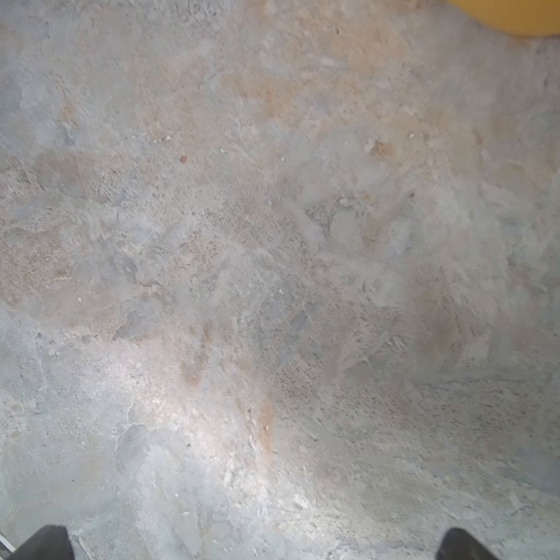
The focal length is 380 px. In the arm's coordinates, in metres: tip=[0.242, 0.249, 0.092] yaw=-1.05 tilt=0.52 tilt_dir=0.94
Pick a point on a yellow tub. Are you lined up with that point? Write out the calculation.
Yellow tub: pixel (531, 2)
Going straight down, the gripper lands at: (293, 446)
Offset right in the picture ≈ 0.081 m
Offset up in the picture ≈ 0.149 m
Picture right, in the arm's axes = (cos(yaw), sin(yaw)) = (cos(-1.05), sin(-1.05)) = (0.498, -0.867)
Picture up, in the arm's axes = (-sin(yaw), cos(yaw)) = (0.867, 0.498)
Move = offset right × picture right + offset up × picture up = 0.081 × (0.498, -0.867) + 0.149 × (0.867, 0.498) = (0.170, 0.004) m
Target = tip + move = (0.242, 0.249) + (0.170, 0.004) = (0.412, 0.253) m
Distance to move = √(0.170² + 0.004²) = 0.170 m
Lined up (within 0.02 m)? 0.170 ≥ 0.02, so no
